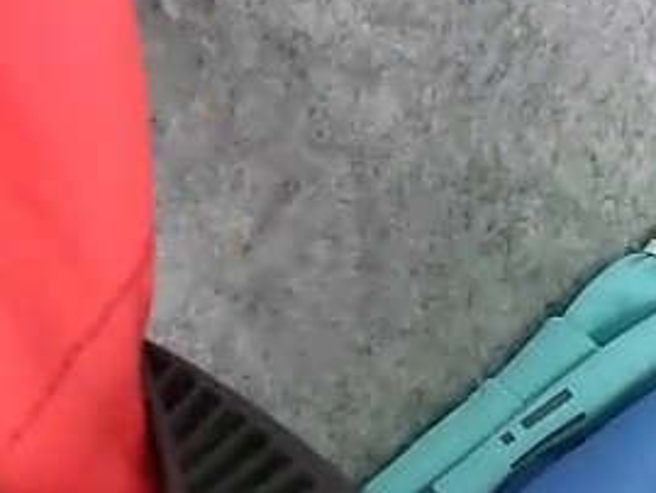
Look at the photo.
How far does the surface at (545, 457) sit from the surface at (57, 228) (cm)? Answer: The distance is about 14.2 centimetres.
Estimate the camera's range to the surface at (545, 457). (in cm) Answer: The surface at (545, 457) sits about 23.3 centimetres away.
Which has more distance from the camera: the surface at (308, 467) or the surface at (274, 291)? Answer: It would be the surface at (274, 291).
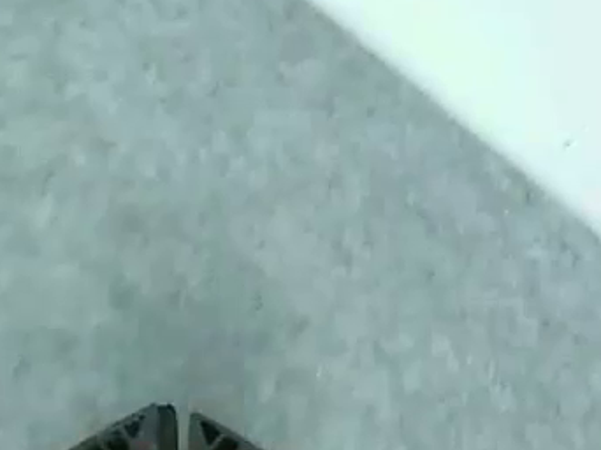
How far does the surface at (301, 248) sit from the surface at (322, 357) (cm)? Answer: The distance is about 4.5 centimetres.
Estimate the camera's range to the surface at (322, 357). (in cm) Answer: The surface at (322, 357) sits about 30.8 centimetres away.
Which has more distance from the camera: the surface at (454, 173) or the surface at (257, 176)? Answer: It would be the surface at (454, 173).
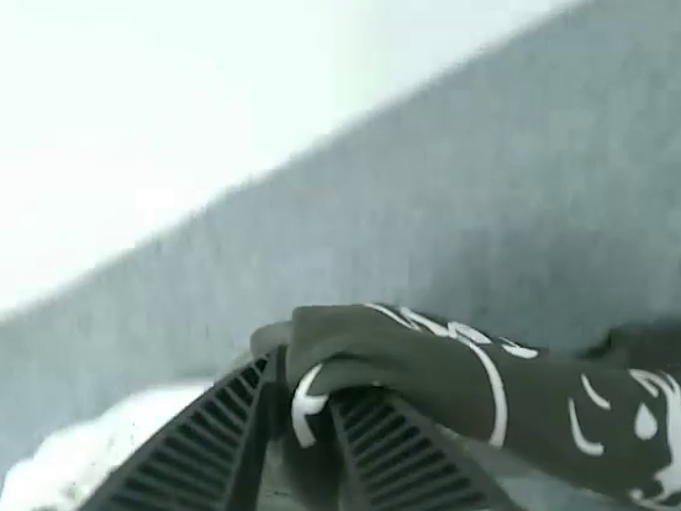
How far does the surface at (286, 9) sit from the surface at (237, 122) (cm)? Answer: The distance is about 10.4 centimetres.
Estimate the camera's range to the surface at (468, 157). (in cm) Answer: The surface at (468, 157) sits about 44.0 centimetres away.
Which has more distance from the camera: the surface at (327, 242) or the surface at (408, 372)? Answer: It would be the surface at (327, 242).
